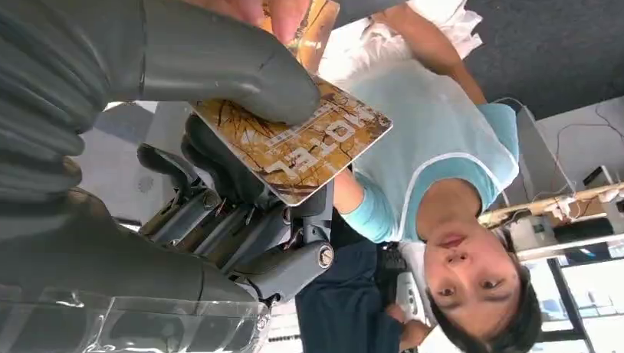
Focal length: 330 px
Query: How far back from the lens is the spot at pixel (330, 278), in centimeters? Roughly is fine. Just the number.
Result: 124
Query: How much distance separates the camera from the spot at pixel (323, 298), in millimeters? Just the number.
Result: 1210
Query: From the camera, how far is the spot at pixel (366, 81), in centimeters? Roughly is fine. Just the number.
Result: 85
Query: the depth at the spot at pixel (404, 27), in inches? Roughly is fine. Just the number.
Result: 31
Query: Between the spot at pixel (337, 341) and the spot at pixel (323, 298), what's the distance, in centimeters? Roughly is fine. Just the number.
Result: 15
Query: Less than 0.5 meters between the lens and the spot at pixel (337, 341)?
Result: no
